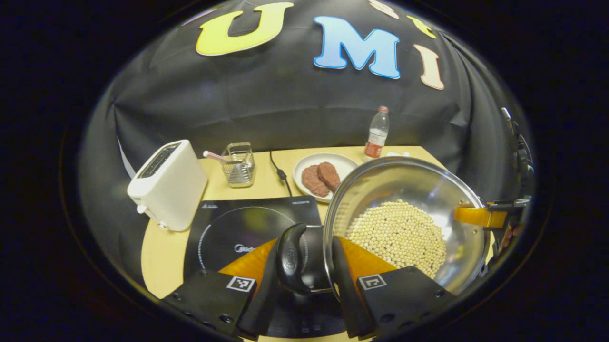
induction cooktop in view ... true
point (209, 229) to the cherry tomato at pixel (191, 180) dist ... not in view
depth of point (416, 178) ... 8.8 inches
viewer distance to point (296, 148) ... 23.6 inches
